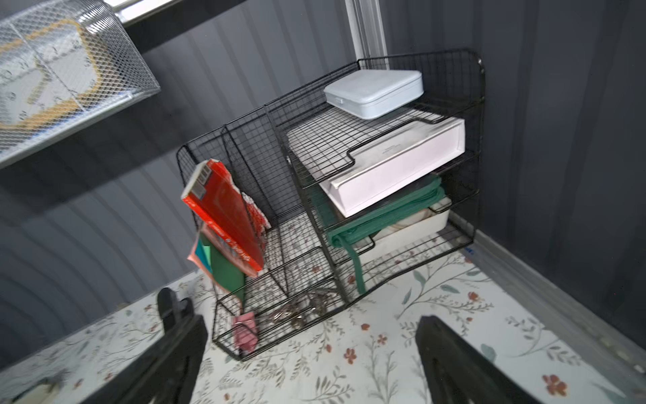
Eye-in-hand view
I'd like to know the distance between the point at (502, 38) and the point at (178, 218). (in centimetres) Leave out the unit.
61.7
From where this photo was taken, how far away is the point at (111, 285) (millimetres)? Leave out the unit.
545
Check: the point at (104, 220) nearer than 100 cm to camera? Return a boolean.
True
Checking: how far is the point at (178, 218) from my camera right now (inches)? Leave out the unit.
20.5
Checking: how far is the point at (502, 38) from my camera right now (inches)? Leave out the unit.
9.4
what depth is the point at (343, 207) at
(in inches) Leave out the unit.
10.9
